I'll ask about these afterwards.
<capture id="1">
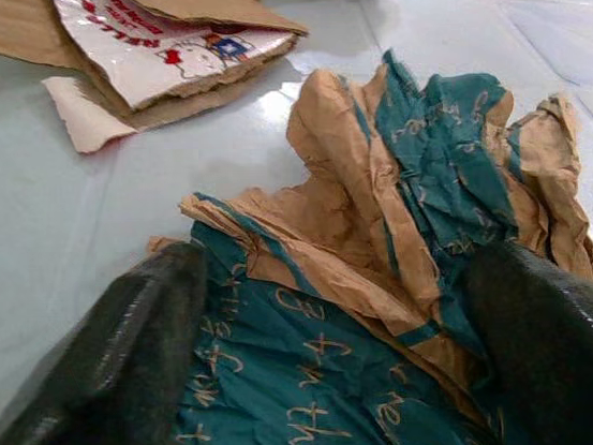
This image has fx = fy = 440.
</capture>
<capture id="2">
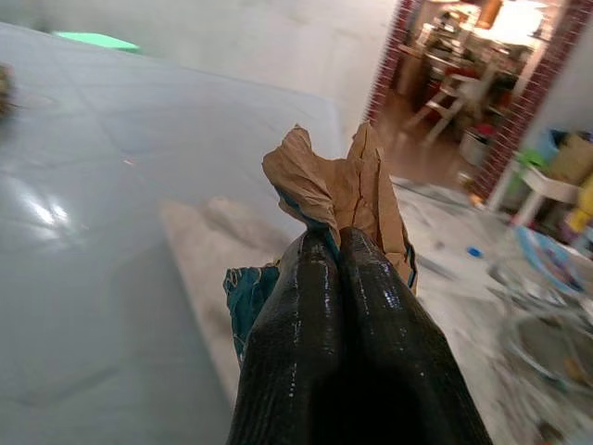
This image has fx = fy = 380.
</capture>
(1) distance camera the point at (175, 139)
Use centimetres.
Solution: 43.5
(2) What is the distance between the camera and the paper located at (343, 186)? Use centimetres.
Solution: 12.3
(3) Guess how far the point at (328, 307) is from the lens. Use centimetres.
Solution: 6.4
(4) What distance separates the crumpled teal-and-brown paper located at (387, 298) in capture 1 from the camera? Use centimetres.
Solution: 9.6
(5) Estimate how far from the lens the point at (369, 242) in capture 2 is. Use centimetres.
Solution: 9.6
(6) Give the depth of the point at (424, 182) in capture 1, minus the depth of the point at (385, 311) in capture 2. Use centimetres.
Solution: 4.2
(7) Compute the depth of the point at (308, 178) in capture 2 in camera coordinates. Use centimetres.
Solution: 10.5
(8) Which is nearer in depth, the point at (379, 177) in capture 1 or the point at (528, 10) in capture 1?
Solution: point at (379, 177) in capture 1
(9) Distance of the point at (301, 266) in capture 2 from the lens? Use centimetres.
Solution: 7.6
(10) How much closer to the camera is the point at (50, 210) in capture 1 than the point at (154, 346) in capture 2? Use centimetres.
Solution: 7.4
